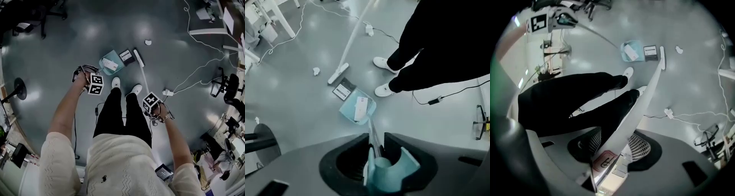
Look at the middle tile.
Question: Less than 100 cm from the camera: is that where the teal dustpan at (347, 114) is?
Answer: Yes

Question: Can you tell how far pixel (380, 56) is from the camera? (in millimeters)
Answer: 848

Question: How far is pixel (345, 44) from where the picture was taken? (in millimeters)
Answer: 844

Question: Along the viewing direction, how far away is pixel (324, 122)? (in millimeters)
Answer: 718

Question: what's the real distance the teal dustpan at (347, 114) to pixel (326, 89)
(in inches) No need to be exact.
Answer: 12

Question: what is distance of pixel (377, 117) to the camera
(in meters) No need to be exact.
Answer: 0.75

